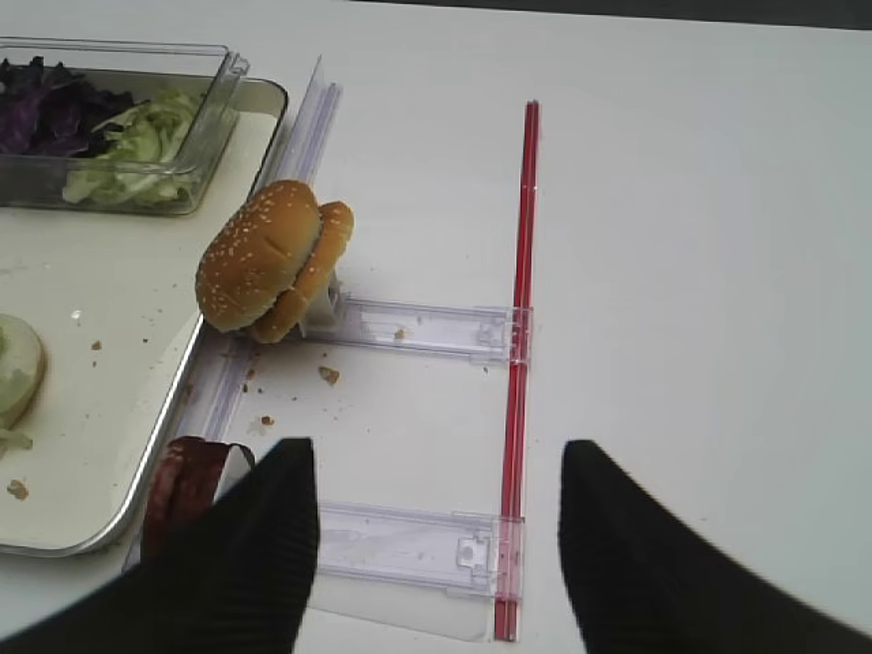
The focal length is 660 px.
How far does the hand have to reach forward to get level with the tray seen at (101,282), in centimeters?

Still 30.6cm.

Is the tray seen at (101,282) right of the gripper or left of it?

Should be left.

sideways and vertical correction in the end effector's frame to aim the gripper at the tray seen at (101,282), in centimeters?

It's 21.4cm left and 7.0cm down.

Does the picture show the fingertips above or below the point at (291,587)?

In the picture, the fingertips are above the point at (291,587).

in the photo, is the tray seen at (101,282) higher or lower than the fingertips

In the photo, the tray seen at (101,282) appears higher than the fingertips.

